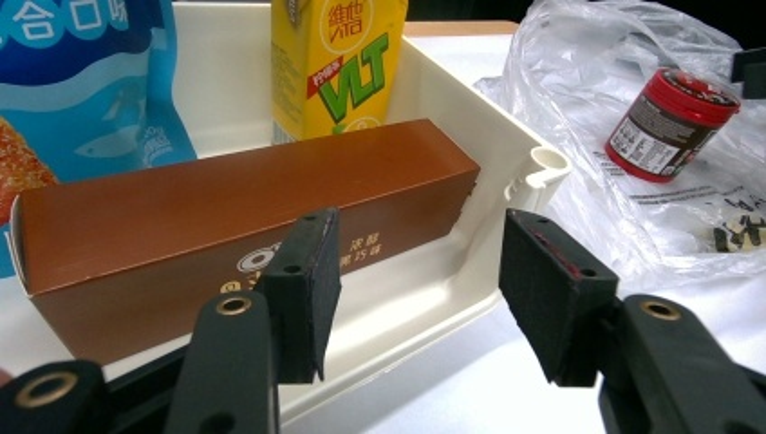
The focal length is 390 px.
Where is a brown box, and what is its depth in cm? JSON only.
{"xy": [136, 241], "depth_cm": 13.3}
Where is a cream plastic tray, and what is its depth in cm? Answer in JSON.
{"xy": [411, 297], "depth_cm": 20.4}
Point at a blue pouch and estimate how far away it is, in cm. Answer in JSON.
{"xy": [89, 113], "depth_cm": 15.1}
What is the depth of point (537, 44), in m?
0.32
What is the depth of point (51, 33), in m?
0.13
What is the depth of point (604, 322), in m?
0.07
